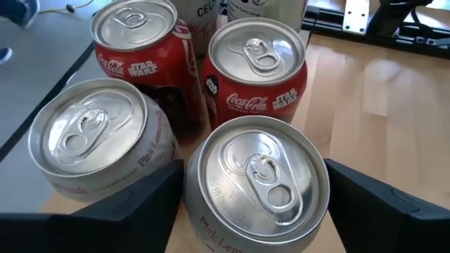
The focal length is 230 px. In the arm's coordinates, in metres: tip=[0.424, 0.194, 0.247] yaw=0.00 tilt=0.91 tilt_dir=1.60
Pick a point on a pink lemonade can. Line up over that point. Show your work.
Pink lemonade can: at (256, 178)
Going straight down, the gripper lands at: (248, 168)
Offset right in the image ≈ 0.002 m
Offset up in the image ≈ -0.012 m
Image right, in the arm's axes = (cos(yaw), sin(yaw)) = (cos(0.00), sin(0.00)) = (1.000, 0.000)
Image up, in the arm's axes = (-sin(yaw), cos(yaw)) = (0.000, 1.000)
Move = offset right · image right + offset up · image up = 0.002 · (1.000, 0.000) + (-0.012) · (0.000, 1.000) = (0.002, -0.012) m
Target = tip + move = (0.424, 0.194) + (0.002, -0.012) = (0.426, 0.182) m
Length of the move = √(0.002² + (-0.012)²) = 0.012 m
Lined up already (within 0.02 m)? 0.012 < 0.02, so yes
